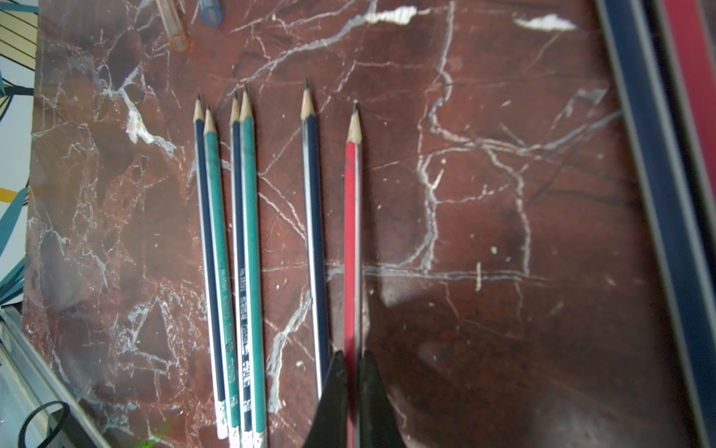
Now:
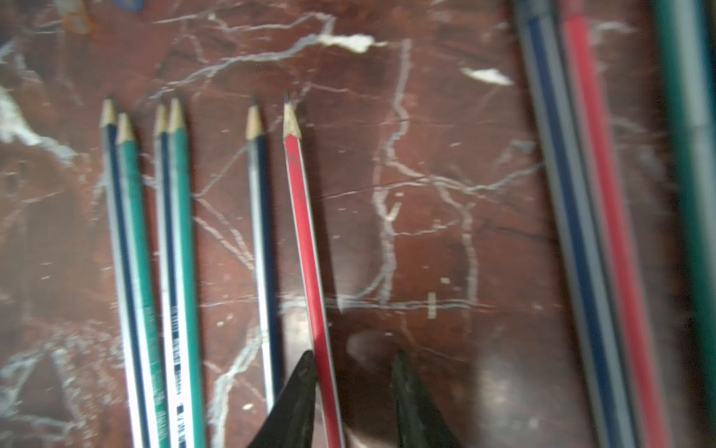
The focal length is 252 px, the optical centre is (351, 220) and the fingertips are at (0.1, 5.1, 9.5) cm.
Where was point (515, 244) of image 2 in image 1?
[581, 209]
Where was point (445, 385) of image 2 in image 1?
[493, 363]
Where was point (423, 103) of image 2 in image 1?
[470, 64]
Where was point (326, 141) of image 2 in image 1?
[371, 115]
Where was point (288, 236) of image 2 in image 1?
[335, 208]
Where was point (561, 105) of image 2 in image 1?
[640, 39]
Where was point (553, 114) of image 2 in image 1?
[630, 51]
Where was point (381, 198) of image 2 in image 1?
[424, 166]
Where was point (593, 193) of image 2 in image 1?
[688, 141]
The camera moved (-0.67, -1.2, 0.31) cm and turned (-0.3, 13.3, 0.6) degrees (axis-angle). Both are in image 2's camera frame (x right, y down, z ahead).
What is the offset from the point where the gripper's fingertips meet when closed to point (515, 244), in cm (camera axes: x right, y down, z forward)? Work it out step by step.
Same point in image 1: (581, 209)
Lens distortion: small
With the camera's turn undone = (581, 209) rotated by (0.3, -13.3, -0.6) degrees = (491, 208)
Disparity in y = 208 - 244 = -36 px
Pixels from centre = 208 - 220 = -12 px
Depth = (focal length * move down - pixels from centre * move ahead) / disparity = (252 * (-1.2) - (-12) * 0.31) / (-36) = (-302.4 - (-3.72)) / (-36) = -298.68 / (-36) = 8.3 cm
Right of the camera = (x - centre x) * depth / focal length = (515 - 351) * 8.3 / 252 = 5.4 cm
Down from the camera = (y - centre y) * depth / focal length = (244 - 220) * 8.3 / 252 = 0.8 cm
From the fingertips = (right, down, depth) - fingertips = (5.4, 0.8, 8.3) - (0.1, 5.1, 9.5) = (5.3, -4.3, -1.2) cm
Between the fingers? no
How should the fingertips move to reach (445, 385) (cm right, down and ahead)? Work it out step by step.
Same point in image 1: (493, 363)
Lens distortion: small
With the camera's turn undone = (493, 363) rotated by (0.3, -13.3, -0.6) degrees = (425, 347)
Disparity in y = 347 - 385 = -38 px
Pixels from centre = 347 - 220 = 127 px
Depth = (focal length * move down - pixels from centre * move ahead) / disparity = (252 * (-1.2) - 127 * 0.31) / (-38) = (-302.4 - 39.37) / (-38) = -341.77 / (-38) = 9.0 cm
Right of the camera ≈ 3.3 cm
Down from the camera ≈ 5.5 cm
From the fingertips = (right, down, depth) - fingertips = (3.3, 5.5, 9.0) - (0.1, 5.1, 9.5) = (3.2, 0.4, -0.5) cm
Between the fingers? maybe
